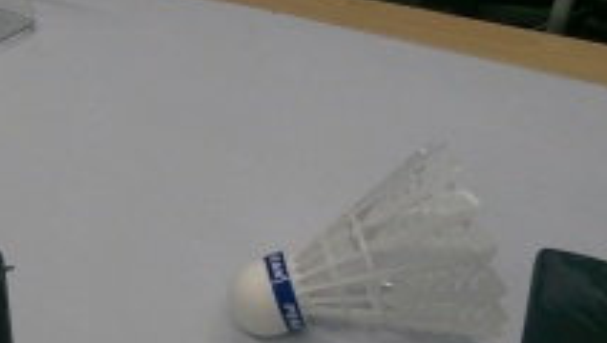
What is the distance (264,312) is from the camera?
0.192 m

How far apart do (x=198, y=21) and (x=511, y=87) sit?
0.191 m

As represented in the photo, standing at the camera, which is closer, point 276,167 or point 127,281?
point 127,281

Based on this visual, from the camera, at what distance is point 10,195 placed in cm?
25.6

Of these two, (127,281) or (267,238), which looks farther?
(267,238)

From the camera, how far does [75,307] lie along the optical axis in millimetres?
208

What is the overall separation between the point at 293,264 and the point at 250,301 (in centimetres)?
1.8

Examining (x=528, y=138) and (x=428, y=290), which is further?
(x=528, y=138)

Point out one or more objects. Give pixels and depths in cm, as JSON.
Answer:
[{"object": "shuttlecock", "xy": [382, 270], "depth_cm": 18.4}]

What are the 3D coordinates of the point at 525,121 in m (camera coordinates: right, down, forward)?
(0.105, -0.023, 0.323)

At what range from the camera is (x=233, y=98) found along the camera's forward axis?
1.080ft

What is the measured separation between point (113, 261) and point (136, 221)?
0.96 inches

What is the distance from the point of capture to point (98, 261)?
22.7cm

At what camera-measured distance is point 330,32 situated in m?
0.399

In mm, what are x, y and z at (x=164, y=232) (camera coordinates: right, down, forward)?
(-56, 25, 243)

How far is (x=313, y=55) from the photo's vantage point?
1.221 ft

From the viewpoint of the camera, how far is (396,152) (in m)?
0.296

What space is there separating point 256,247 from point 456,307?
8.4 centimetres
